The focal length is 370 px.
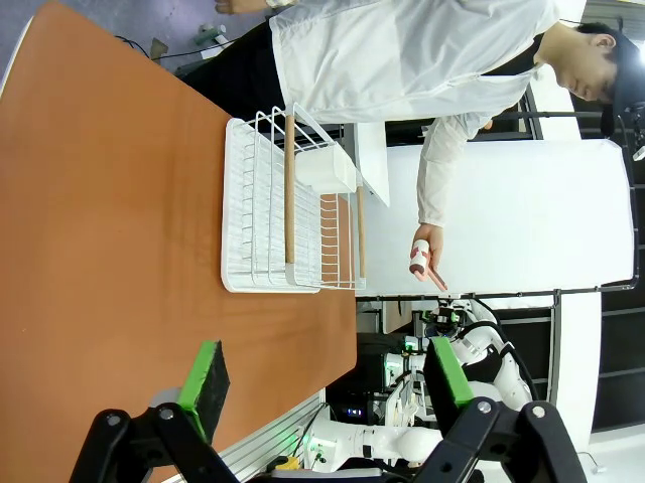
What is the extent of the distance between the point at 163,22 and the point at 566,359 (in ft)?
12.10

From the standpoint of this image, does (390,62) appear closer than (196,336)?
No

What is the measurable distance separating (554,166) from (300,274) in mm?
1850

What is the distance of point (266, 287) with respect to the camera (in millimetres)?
694

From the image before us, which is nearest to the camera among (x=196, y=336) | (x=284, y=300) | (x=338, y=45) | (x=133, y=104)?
(x=133, y=104)

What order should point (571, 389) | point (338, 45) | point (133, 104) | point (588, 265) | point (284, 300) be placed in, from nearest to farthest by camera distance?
1. point (133, 104)
2. point (338, 45)
3. point (284, 300)
4. point (588, 265)
5. point (571, 389)

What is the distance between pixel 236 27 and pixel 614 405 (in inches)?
176.18

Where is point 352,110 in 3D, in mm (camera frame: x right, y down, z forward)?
(67, -305, 773)

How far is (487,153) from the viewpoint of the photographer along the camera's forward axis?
1986 mm

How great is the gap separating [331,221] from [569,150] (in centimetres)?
173.9

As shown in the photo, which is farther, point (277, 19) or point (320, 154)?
point (320, 154)

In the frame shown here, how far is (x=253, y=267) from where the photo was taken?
2.117 ft

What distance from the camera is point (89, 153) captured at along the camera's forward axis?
0.35 metres

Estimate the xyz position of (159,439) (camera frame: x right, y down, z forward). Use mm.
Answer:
(-45, 53, 85)

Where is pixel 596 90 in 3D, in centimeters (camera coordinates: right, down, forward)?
(61.6, -35.3, 60.1)

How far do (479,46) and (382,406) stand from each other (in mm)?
1391

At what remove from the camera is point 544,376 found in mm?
2707

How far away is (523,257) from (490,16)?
5.518 ft

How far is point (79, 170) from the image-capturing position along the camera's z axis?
1.112 feet

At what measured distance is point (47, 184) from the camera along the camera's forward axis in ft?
0.98

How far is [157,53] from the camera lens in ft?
4.64

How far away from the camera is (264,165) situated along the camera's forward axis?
745 mm

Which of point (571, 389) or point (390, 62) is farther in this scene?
point (571, 389)
